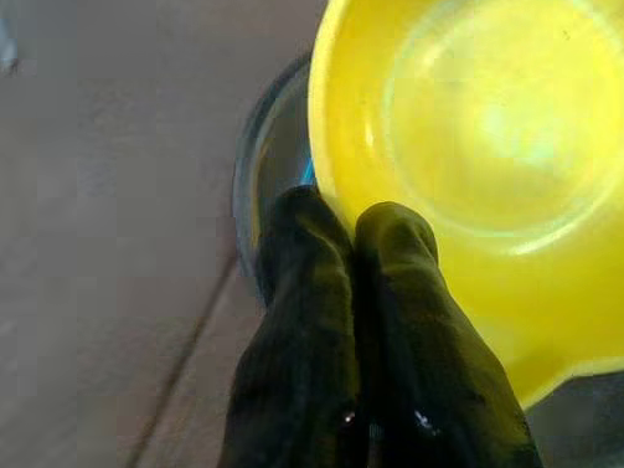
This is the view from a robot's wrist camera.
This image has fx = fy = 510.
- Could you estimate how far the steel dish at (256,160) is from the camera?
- approx. 16.8 cm
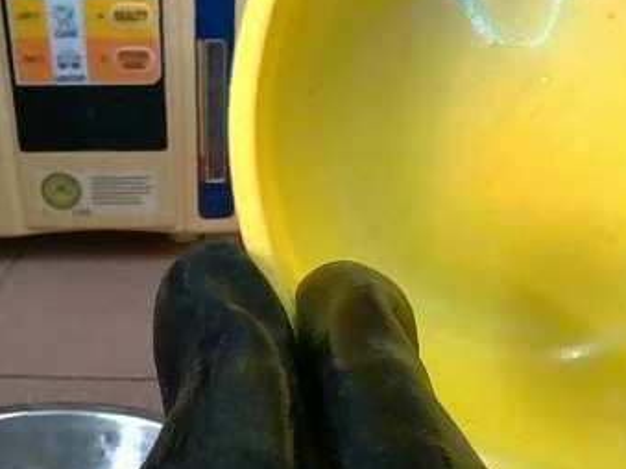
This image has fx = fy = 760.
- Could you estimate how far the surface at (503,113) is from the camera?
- approx. 14.5 cm
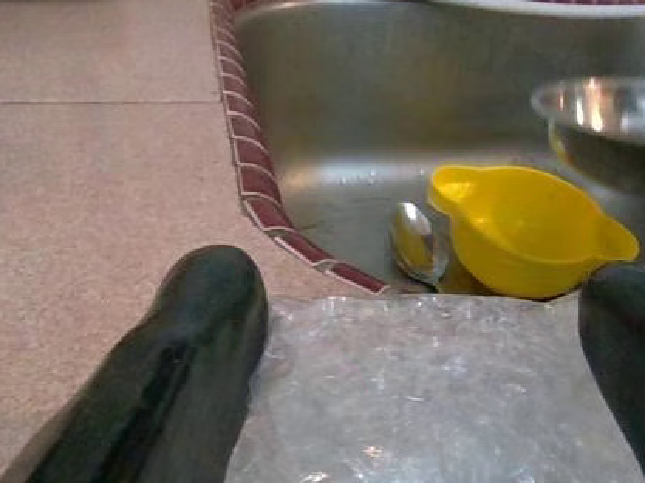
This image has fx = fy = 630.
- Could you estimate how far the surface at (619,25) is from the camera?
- approx. 46.1 cm
